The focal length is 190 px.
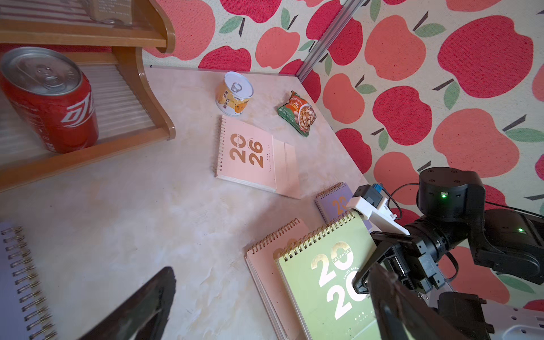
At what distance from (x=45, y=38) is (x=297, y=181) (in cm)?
43.9

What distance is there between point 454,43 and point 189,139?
0.703m

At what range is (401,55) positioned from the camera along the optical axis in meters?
0.579

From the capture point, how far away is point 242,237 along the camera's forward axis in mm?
339

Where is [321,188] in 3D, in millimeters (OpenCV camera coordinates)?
(143, 57, 519)

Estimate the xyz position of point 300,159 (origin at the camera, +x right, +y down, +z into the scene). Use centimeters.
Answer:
(9.0, -1.7, 53.1)

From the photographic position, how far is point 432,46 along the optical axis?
0.529 m

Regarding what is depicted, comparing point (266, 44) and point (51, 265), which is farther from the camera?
point (266, 44)

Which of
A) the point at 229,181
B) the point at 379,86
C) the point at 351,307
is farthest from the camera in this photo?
the point at 379,86

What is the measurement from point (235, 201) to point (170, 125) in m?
0.170

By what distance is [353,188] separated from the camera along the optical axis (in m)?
0.604

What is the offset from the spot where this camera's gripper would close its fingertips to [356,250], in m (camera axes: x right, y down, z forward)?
(0.127, 0.063, 0.181)

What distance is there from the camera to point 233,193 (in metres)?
0.373

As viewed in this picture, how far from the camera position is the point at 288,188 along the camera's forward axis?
455 millimetres

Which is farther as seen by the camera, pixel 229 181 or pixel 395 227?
pixel 229 181

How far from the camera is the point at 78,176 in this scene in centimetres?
25.9

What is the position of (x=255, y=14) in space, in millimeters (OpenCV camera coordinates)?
(-35, -368, 492)

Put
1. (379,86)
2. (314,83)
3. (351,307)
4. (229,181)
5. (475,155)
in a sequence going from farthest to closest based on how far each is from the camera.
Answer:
(314,83) → (379,86) → (475,155) → (229,181) → (351,307)

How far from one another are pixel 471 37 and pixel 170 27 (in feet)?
2.261

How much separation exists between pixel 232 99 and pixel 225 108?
3.3 cm

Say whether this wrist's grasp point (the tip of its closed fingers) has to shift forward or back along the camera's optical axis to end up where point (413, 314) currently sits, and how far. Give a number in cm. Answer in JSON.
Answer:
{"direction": "back", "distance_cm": 3.0}

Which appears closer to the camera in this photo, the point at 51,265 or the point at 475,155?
the point at 51,265

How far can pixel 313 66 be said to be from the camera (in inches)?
30.71

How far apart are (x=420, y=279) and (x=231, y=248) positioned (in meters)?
0.275

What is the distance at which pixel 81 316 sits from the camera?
20.4cm

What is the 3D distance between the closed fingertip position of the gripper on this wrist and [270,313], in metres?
0.264

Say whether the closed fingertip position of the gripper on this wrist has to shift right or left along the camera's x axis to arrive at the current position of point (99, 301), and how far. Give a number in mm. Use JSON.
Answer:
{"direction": "left", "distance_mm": 192}
